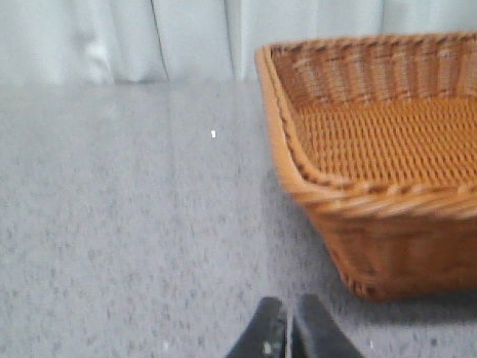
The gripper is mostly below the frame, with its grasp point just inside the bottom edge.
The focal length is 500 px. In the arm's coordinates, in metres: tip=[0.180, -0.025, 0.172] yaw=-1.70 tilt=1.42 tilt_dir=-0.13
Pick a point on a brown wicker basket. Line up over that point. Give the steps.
Brown wicker basket: pixel (445, 160)
Spot straight below the gripper: below the picture
Offset right in the picture ≈ 0.117 m
Offset up in the picture ≈ 0.245 m
Picture right, in the arm's axes = (cos(yaw), sin(yaw)) = (cos(-1.70), sin(-1.70)) = (-0.129, -0.992)
Picture up, in the arm's axes = (-sin(yaw), cos(yaw)) = (0.992, -0.129)
Move = offset right · picture right + offset up · picture up = 0.117 · (-0.129, -0.992) + 0.245 · (0.992, -0.129) = (0.228, -0.148) m
New position = tip + move = (0.180, -0.025) + (0.228, -0.148) = (0.408, -0.173) m
Distance to move = √(0.228² + (-0.148)²) = 0.272 m
Lined up to begin with (within 0.02 m)? 0.272 ≥ 0.02, so no
